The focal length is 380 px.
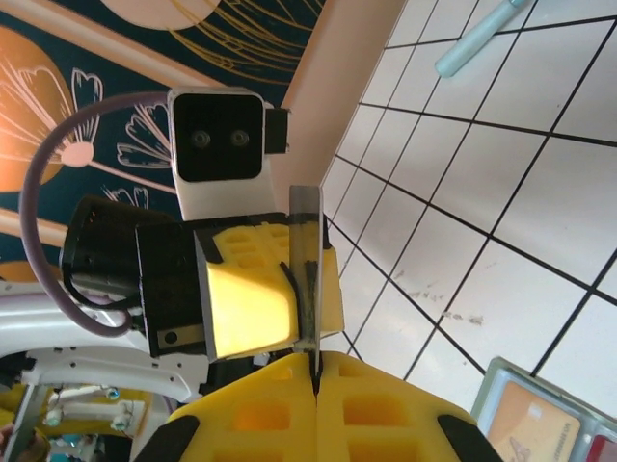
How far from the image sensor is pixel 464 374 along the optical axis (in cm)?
32.8

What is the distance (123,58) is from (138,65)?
2.4 cm

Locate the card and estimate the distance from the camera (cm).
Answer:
(307, 269), 10.3 cm

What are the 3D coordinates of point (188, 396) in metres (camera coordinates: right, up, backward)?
(-0.147, -0.199, -0.466)

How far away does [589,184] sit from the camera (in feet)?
0.929

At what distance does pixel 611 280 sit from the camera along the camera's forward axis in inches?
9.91

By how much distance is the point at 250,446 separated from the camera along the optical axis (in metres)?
0.057

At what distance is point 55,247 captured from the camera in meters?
0.685

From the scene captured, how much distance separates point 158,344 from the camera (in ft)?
0.604

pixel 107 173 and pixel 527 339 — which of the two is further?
pixel 107 173

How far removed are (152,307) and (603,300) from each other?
0.281 metres

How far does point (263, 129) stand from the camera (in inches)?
7.27

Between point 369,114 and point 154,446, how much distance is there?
24.97 inches

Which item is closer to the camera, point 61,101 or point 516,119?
point 516,119

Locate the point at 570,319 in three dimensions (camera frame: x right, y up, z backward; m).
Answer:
(0.186, -0.060, -0.267)

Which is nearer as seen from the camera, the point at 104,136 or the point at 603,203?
the point at 603,203

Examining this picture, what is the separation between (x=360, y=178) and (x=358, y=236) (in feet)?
0.332

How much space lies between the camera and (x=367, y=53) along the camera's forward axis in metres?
0.688
